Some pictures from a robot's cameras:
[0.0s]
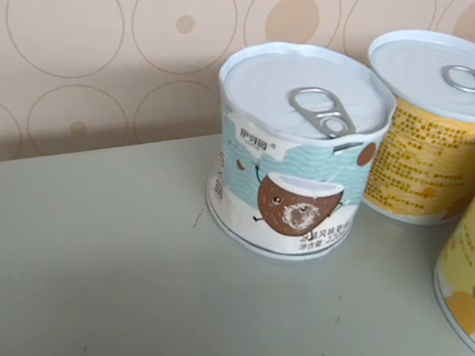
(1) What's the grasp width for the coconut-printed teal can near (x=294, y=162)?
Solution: 0.060 m
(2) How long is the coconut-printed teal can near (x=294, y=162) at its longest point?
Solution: 0.095 m
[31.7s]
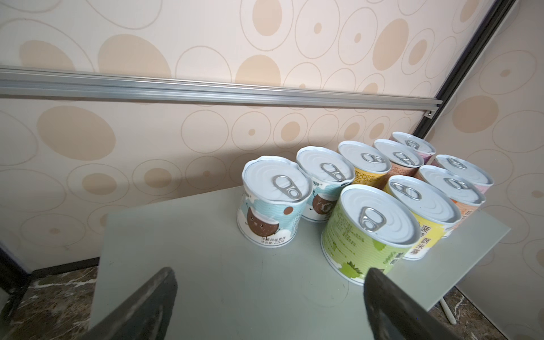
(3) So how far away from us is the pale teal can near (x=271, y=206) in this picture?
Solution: 0.173 m
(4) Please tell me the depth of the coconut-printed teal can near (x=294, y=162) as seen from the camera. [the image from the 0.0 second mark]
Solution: 0.173 m
